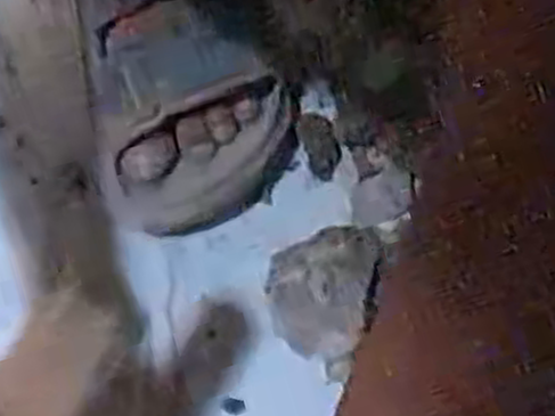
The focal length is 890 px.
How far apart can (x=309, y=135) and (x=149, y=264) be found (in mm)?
115

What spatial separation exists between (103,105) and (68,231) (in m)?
0.071

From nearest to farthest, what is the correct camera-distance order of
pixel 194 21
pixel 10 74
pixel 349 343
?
pixel 349 343 < pixel 194 21 < pixel 10 74

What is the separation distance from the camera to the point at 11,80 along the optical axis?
1.747 feet

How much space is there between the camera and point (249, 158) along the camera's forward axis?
482 mm

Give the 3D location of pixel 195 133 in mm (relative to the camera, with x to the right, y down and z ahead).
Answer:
(-44, -40, 483)

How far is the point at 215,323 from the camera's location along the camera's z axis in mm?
469

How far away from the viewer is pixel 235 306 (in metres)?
0.469

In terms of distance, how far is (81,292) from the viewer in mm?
482

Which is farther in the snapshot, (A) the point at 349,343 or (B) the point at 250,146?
(B) the point at 250,146

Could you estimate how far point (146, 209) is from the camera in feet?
1.589

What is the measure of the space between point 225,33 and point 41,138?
0.407 feet

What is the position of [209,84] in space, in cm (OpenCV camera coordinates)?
(-3.7, -6.7, 48.4)

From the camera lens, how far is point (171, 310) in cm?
47.5

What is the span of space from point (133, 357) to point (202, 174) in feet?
0.329

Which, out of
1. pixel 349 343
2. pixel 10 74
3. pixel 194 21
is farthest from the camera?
pixel 10 74

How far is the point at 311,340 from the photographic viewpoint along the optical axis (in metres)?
0.444

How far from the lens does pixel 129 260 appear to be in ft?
1.580

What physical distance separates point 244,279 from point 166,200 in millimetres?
60

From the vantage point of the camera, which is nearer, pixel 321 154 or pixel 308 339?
pixel 308 339

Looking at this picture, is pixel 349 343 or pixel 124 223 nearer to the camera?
pixel 349 343

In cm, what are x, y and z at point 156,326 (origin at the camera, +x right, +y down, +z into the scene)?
(-6.2, 6.1, 47.0)
